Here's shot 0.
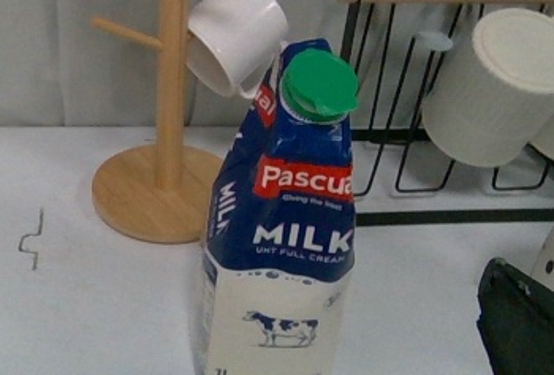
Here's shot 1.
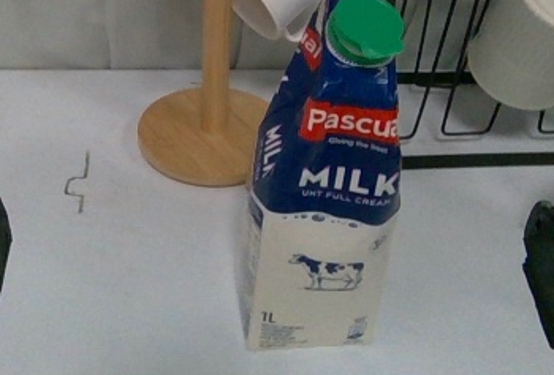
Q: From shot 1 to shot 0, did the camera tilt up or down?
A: up
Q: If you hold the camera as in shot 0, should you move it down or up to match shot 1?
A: down
